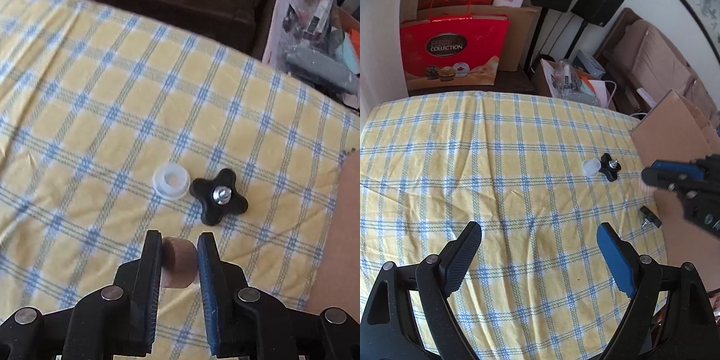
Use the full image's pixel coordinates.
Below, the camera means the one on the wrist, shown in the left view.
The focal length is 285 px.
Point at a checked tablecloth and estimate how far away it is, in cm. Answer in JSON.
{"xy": [75, 118], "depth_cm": 21.0}
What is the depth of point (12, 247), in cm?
17.5
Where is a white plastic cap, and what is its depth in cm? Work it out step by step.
Pixel: (170, 181)
Opposite edges: (158, 167), (184, 193)
Size in the image = sqrt((184 - 158)**2 + (193 - 167)**2) = 37 px
True size ~ 2.6 cm
Depth = focal length * true size / size in the image = 285 * 2.6 / 37 = 20.0 cm
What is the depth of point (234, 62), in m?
0.246
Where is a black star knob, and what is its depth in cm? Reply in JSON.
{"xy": [219, 196], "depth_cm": 19.5}
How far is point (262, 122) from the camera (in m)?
0.233
